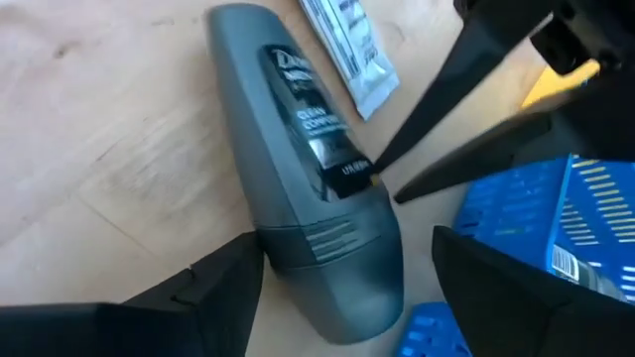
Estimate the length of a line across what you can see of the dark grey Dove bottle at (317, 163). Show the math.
Real size ≈ 3.7 cm
Edges: (243, 189), (359, 150)
Size in the image = √((359 − 243)² + (189 − 150)²) = 122 px
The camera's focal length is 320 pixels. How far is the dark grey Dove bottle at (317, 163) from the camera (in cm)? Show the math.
Depth = focal length × real size ÷ size in the image = 320 × 3.7 ÷ 122 = 9.7 cm
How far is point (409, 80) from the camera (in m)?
0.175
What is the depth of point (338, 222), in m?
0.090
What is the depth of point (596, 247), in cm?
22.5
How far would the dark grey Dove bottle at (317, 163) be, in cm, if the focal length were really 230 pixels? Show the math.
Depth = focal length × real size ÷ size in the image = 230 × 3.7 ÷ 122 = 7.0 cm
